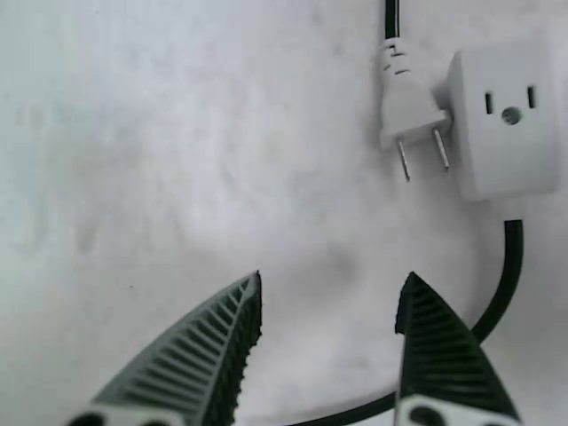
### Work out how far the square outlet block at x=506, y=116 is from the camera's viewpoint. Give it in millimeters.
Depth: 114 mm.

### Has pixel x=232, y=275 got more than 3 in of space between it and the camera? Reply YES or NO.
YES

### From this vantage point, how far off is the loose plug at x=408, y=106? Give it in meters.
Close to 0.134 m.

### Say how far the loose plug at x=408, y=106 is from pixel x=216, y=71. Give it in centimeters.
Straight line: 6.8 cm.

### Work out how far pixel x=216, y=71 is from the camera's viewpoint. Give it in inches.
The depth is 5.7 in.

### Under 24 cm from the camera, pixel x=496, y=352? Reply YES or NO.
YES

